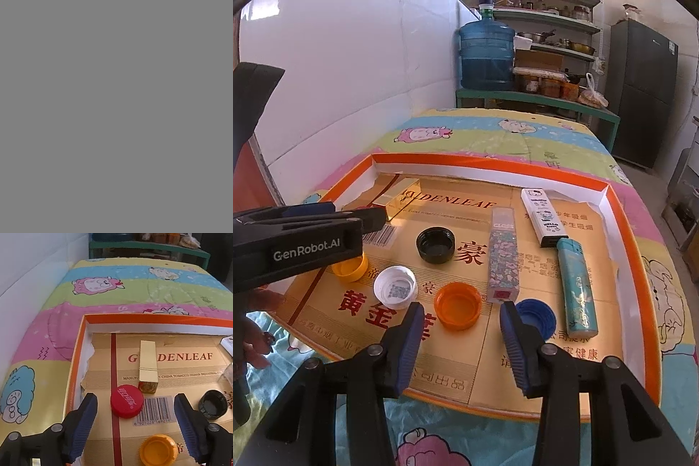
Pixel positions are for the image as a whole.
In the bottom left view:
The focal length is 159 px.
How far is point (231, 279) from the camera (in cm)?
186.3
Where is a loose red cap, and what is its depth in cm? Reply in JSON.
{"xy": [126, 404], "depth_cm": 13.1}
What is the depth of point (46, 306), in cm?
26.3
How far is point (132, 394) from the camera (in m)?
0.137
